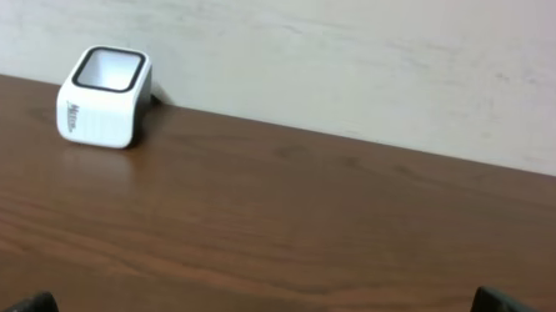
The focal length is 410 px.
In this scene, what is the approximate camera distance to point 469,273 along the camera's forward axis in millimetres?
385

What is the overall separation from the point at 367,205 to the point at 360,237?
6.5cm

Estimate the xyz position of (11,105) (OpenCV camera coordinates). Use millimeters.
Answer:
(-354, -68, 524)

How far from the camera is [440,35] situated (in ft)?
1.82

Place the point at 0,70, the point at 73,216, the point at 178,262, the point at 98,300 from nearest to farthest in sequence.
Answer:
the point at 98,300 → the point at 178,262 → the point at 73,216 → the point at 0,70

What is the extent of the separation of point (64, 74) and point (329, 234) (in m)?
0.47

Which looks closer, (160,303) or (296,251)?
(160,303)

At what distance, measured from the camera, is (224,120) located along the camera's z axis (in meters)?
0.60

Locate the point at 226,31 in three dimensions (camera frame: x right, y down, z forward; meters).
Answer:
(-0.071, -0.170, 0.565)

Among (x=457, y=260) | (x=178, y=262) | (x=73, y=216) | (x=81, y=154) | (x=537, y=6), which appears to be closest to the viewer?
(x=178, y=262)

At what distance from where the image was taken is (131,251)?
0.33m

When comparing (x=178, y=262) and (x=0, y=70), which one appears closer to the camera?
(x=178, y=262)

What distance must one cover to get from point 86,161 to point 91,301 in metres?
0.20

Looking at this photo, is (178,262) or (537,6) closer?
(178,262)

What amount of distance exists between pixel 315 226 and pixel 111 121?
10.05 inches

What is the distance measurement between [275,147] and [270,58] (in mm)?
129

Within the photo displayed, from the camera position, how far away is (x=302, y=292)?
0.32m

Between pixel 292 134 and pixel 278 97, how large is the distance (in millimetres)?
58

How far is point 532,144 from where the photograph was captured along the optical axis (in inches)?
24.22

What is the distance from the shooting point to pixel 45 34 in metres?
0.58

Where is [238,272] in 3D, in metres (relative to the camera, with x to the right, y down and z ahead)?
(-0.033, 0.097, 0.330)

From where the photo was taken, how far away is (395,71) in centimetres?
57.7

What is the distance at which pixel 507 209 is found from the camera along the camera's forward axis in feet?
1.69
